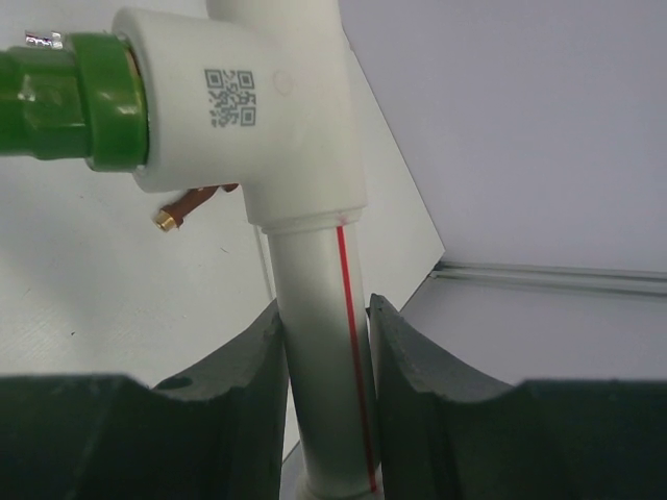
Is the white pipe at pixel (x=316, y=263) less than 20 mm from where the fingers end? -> no
